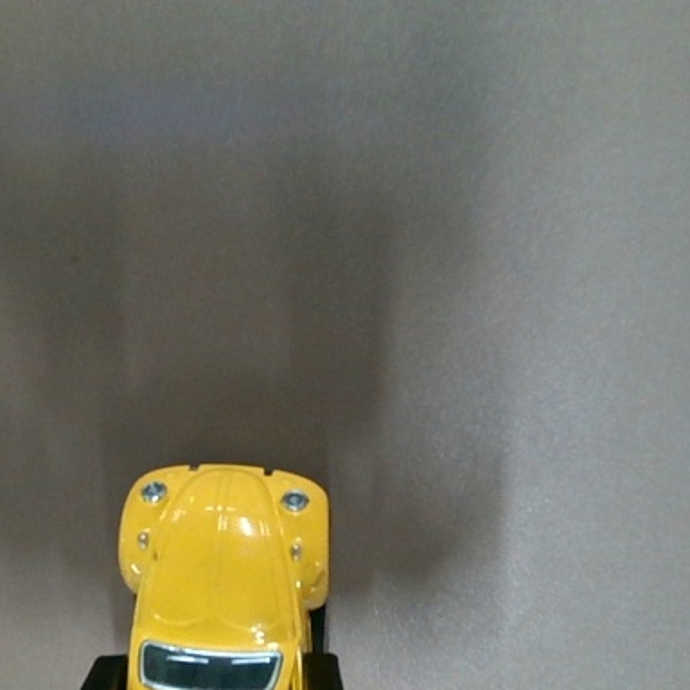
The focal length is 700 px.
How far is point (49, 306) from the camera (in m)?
0.17
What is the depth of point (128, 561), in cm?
14.6
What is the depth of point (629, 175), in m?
0.15
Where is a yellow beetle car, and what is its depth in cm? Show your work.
Position in the image: (220, 539)
Edge pixels: (130, 663), (300, 663)
Apparent span = 300 - 130 = 170 px
True span ≈ 3.3 cm
Depth = focal length · true span / apparent span = 700 · 3.3 / 170 = 13.6 cm
